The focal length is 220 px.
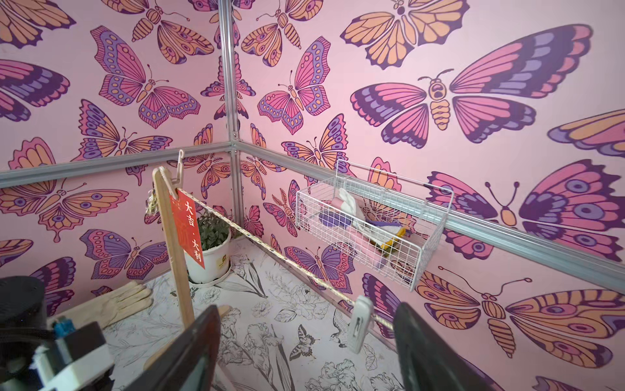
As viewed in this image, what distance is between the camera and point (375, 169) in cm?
54.7

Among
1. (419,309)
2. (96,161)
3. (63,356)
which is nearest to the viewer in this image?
(63,356)

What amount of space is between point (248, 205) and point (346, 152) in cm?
56.0

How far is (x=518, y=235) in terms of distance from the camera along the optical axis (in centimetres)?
38.1

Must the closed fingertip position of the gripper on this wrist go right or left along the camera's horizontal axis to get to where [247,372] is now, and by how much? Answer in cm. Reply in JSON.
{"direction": "left", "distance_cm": 14.6}

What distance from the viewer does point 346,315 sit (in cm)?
68.9

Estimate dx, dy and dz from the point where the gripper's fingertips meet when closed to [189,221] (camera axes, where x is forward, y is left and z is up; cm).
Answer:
(27.5, 19.8, 0.3)

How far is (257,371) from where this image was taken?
539 millimetres

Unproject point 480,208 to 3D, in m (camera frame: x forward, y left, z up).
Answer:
(0.424, -0.336, -0.030)

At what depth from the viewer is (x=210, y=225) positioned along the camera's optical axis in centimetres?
72.9

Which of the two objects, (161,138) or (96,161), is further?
(161,138)

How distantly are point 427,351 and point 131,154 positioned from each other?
0.841 meters

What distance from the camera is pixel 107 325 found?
0.608 metres

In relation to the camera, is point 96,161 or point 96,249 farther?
point 96,249

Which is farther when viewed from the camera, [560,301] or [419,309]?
[419,309]

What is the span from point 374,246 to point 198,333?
36.3 cm

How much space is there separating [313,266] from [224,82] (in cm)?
70.8

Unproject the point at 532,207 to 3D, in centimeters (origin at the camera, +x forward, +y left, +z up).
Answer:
(37.7, -38.6, -2.5)

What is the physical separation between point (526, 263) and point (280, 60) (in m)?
0.730

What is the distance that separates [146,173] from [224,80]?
0.407 m

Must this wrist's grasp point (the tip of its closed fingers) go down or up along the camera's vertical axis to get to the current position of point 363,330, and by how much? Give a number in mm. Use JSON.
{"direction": "down", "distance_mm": 53}

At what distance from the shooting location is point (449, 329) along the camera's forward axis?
0.520 metres

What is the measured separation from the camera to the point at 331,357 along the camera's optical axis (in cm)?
57.7

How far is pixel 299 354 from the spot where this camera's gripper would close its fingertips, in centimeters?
59.8

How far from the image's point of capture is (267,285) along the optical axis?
2.527 ft

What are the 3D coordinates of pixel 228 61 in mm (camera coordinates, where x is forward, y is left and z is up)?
(791, 283, 435)

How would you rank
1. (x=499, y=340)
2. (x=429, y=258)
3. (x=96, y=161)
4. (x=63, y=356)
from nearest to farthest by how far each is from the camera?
(x=63, y=356) → (x=429, y=258) → (x=499, y=340) → (x=96, y=161)
